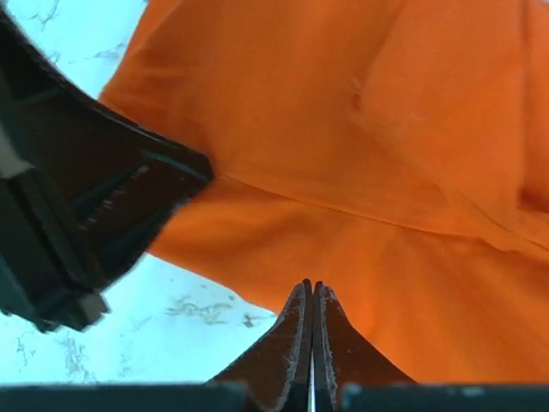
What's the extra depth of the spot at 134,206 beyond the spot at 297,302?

5.7 cm

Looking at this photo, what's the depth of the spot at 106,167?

17.3 cm

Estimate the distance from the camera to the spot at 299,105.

19.7 cm

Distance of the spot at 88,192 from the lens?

16.8 cm

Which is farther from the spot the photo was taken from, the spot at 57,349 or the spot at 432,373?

the spot at 57,349

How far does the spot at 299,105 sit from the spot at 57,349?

21.7 cm

